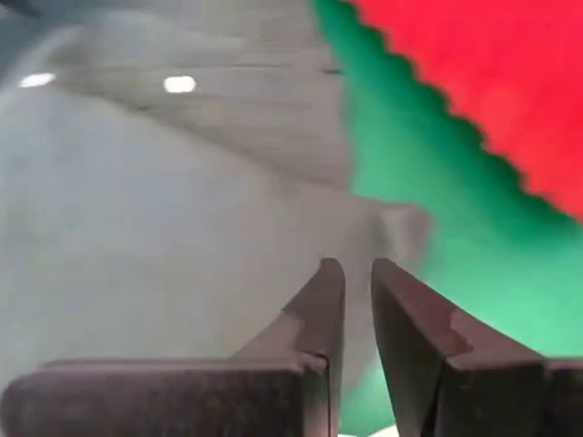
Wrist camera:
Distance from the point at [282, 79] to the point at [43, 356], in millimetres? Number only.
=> 229
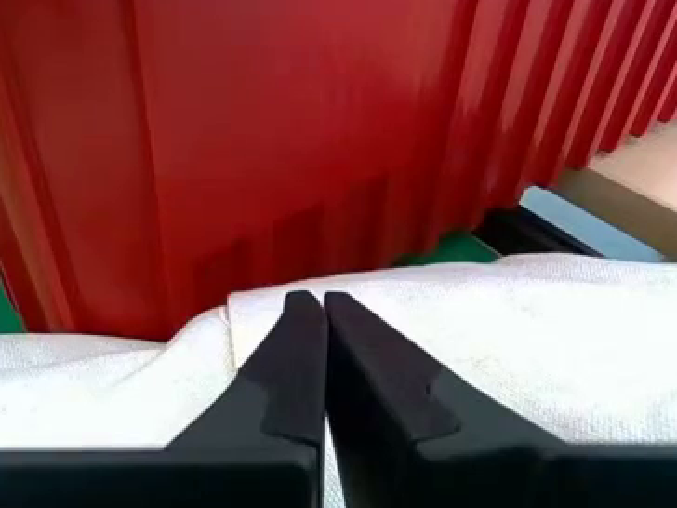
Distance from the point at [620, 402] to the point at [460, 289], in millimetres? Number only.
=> 49
